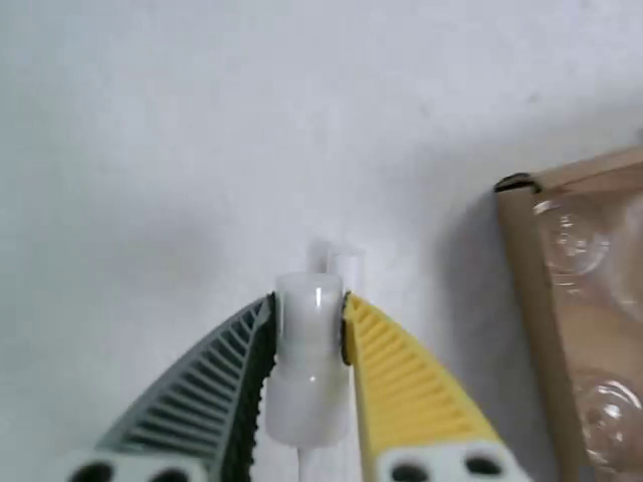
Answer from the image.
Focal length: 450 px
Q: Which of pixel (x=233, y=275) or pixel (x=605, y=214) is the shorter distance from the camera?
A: Pixel (x=605, y=214).
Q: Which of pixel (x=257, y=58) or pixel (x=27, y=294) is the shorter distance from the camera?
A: Pixel (x=257, y=58).
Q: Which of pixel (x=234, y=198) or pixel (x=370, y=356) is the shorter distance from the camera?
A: Pixel (x=370, y=356).
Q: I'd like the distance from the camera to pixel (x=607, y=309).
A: 17.7 cm.
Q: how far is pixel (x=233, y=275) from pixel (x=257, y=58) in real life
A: 9.6 cm.
